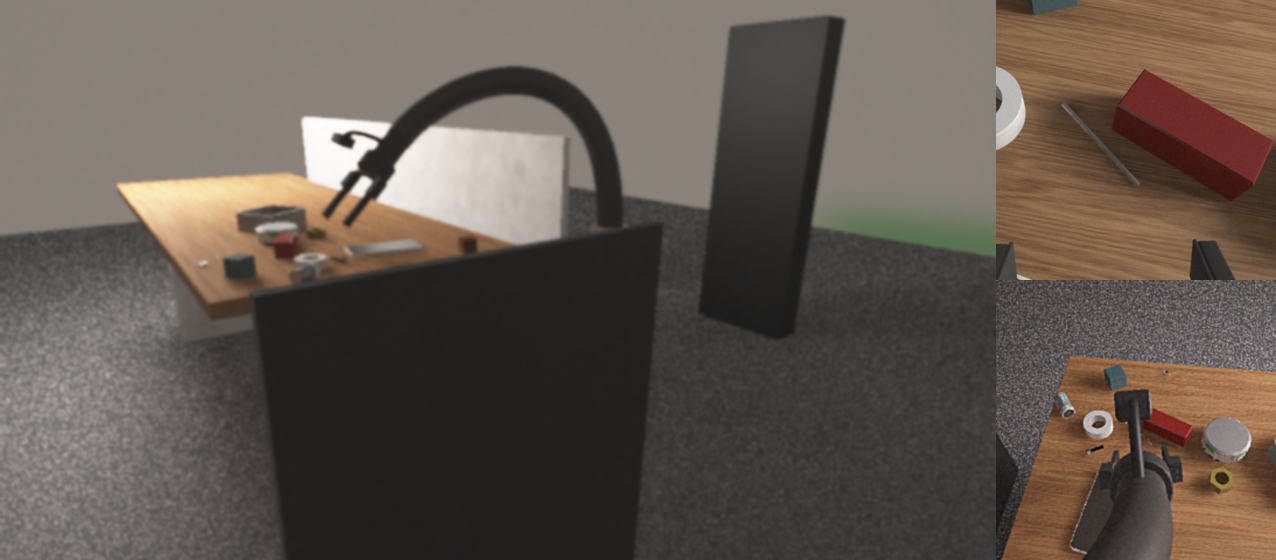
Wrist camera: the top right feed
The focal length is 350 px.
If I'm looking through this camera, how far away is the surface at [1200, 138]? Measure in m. 0.206
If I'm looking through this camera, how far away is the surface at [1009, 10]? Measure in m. 0.269
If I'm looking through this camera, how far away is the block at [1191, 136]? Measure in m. 0.206
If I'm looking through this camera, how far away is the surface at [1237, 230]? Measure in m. 0.220
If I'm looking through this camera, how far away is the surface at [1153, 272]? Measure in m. 0.200
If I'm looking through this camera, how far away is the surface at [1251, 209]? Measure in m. 0.227
